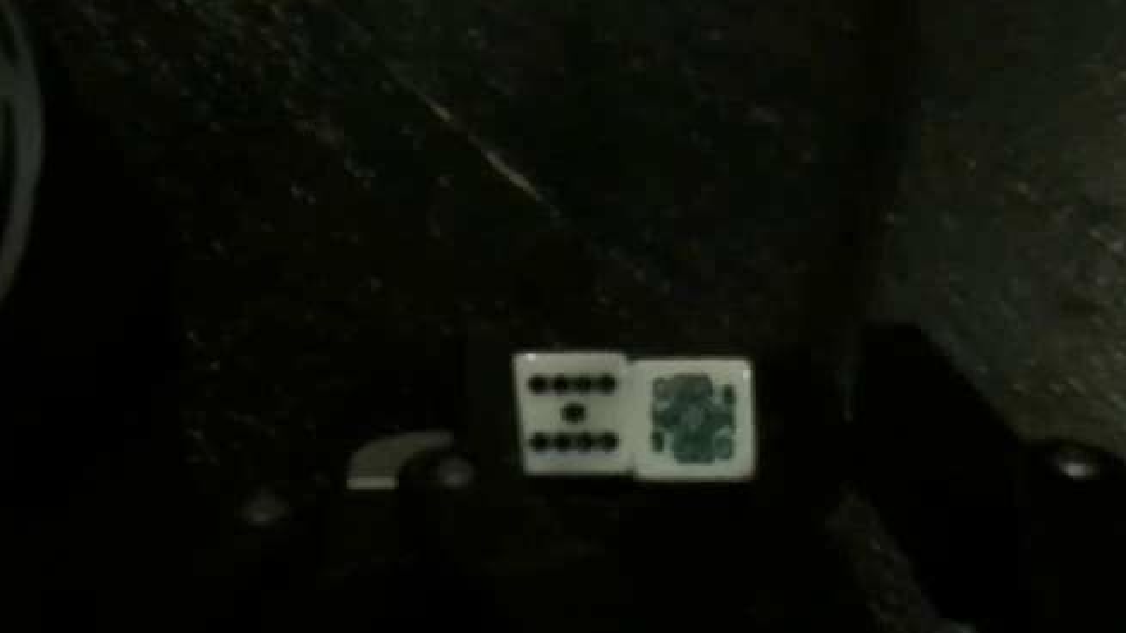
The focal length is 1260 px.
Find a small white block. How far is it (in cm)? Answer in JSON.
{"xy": [695, 437], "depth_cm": 16.3}
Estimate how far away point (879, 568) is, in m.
0.174
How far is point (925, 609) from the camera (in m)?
0.173
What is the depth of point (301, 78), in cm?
18.9
